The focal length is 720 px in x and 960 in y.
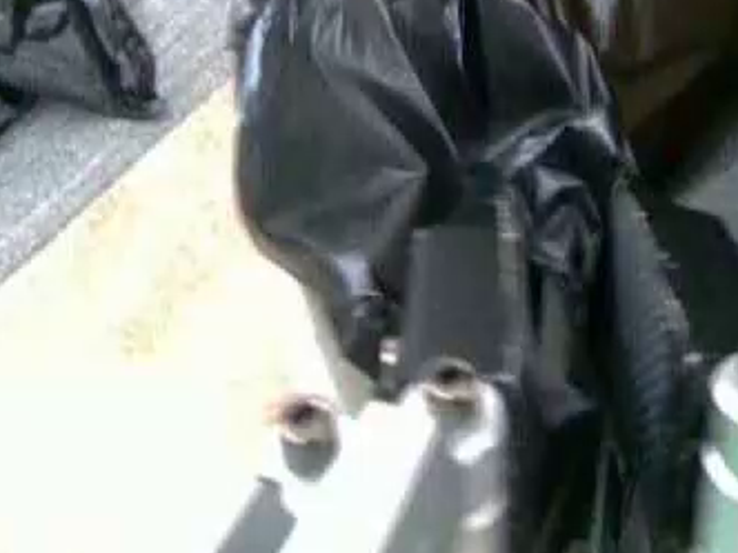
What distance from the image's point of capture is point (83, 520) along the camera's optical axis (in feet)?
2.127

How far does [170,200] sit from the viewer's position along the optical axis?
824mm

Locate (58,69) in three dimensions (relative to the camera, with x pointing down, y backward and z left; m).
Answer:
(-0.179, -0.865, 0.352)

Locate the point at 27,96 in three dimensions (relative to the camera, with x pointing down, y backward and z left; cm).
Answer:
(-16.2, -89.9, 39.9)

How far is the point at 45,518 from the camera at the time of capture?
0.654 metres

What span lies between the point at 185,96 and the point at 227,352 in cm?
29.9

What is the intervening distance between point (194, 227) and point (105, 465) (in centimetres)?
21.1

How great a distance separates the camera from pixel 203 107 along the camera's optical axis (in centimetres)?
89.5

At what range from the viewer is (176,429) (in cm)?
68.5

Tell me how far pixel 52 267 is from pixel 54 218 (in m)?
0.057

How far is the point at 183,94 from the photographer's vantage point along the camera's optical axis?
914 mm

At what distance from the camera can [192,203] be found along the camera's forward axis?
81.8 cm

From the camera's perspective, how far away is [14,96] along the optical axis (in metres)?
0.890

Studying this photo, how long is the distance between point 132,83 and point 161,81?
5.4 cm

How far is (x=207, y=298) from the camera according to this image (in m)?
0.755

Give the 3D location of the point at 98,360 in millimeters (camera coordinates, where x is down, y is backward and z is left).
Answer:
(58, -729, 253)
